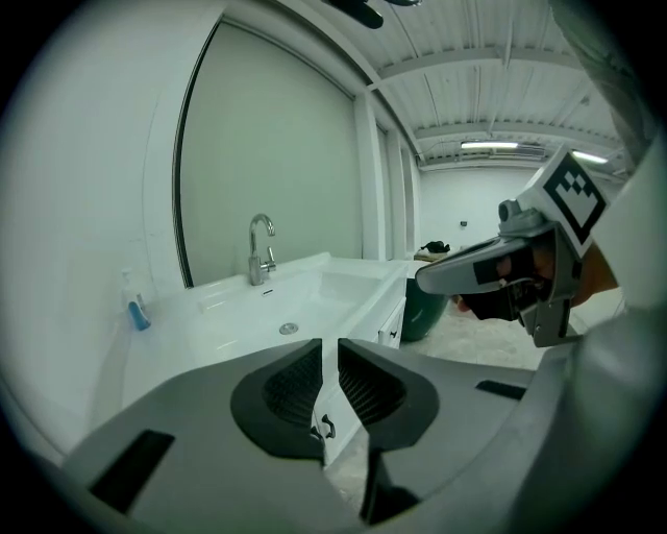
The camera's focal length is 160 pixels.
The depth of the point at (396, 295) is 22.9 inches.
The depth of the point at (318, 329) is 21.1 inches.
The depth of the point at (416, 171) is 124.0 inches.
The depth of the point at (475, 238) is 128.2 inches.
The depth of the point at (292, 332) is 20.3 inches.
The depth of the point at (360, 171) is 59.7 inches.
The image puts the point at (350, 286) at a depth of 26.9 inches.
